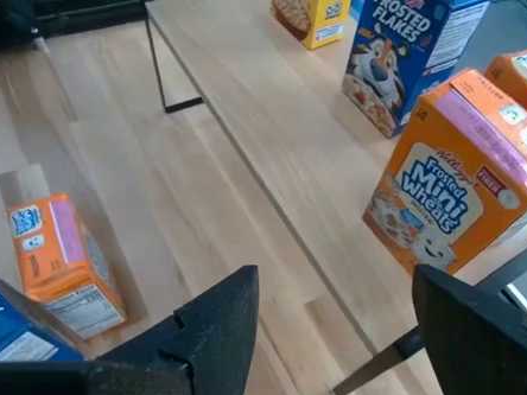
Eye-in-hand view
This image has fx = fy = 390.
Q: In image coordinates, is the blue cereal box near [413, 33] located right or left of the yellow cereal box near [313, 18]?
A: right
Q: Would moving the gripper ahead by 0.15 metres leave its fingertips short of the yellow cereal box near [313, 18]? Yes or no?
A: yes
Q: Is it true that advancing the gripper 0.46 metres would make its fingertips overshoot the blue cereal box near [413, 33]? Yes or no?
A: yes
